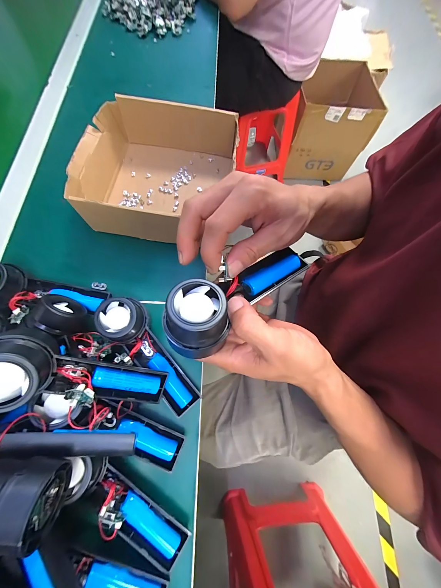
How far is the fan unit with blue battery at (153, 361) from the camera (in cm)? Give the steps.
Opposite edges: (103, 301), (197, 399)
Real size ≈ 16.5 cm
Size in pixels = √((197 − 103)² + (399 − 301)²) = 136 px
Focal length ≈ 230 px
Distance = focal length × real size ÷ size in pixels = 230 × 16.5 ÷ 136 = 27.9 cm
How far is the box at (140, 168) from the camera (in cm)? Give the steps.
Opposite edges: (77, 144), (232, 169)
Real size ≈ 24.5 cm
Size in pixels = √((232 − 77)² + (169 − 144)²) = 157 px
Distance = focal length × real size ÷ size in pixels = 230 × 24.5 ÷ 157 = 35.9 cm
